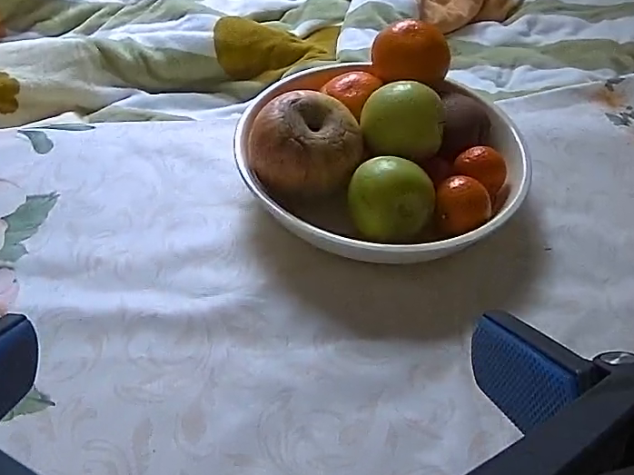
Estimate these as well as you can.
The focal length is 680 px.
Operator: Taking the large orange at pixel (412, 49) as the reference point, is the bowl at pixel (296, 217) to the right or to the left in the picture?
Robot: left
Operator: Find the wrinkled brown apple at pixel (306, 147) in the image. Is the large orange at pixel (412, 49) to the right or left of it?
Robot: right
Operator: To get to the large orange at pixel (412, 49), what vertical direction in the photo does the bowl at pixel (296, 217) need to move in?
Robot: up
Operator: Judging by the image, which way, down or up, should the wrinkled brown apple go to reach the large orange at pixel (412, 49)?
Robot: up
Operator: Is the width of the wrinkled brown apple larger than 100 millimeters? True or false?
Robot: false
